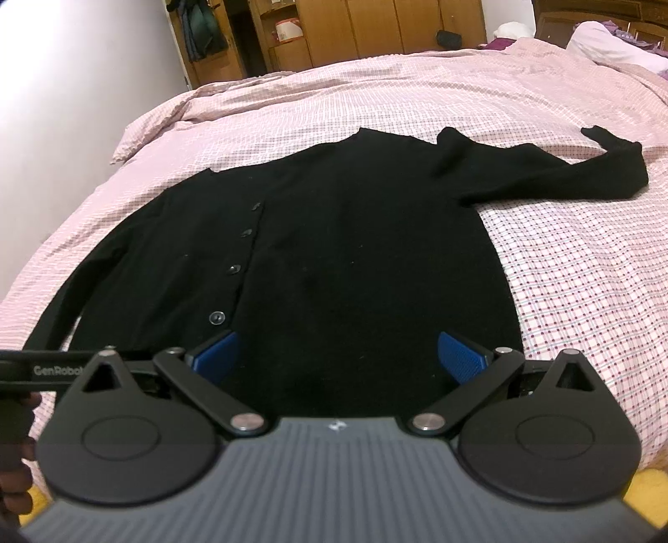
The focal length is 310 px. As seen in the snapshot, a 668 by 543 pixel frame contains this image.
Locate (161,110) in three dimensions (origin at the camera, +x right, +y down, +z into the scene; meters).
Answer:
(-0.694, -0.591, 0.955)

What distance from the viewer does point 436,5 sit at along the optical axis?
6.323 ft

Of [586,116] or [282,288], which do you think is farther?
[586,116]

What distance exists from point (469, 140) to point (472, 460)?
0.36m

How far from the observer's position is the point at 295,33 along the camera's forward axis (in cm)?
231.9

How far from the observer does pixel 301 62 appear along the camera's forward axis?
97.78 inches

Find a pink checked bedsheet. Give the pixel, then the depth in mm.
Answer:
[585,284], 169 mm

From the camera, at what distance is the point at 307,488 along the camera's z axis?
0.131 feet

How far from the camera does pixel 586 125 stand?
344mm

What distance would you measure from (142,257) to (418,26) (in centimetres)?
288.0

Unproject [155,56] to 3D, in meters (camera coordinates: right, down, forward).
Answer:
(-1.958, -2.186, 2.312)

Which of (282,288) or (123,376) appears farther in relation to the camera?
(282,288)

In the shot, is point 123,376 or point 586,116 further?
point 586,116

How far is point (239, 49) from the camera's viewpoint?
8.560 ft

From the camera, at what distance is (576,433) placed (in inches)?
1.66

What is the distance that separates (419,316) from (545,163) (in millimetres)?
231

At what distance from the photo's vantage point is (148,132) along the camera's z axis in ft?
3.05

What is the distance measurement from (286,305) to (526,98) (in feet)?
1.94
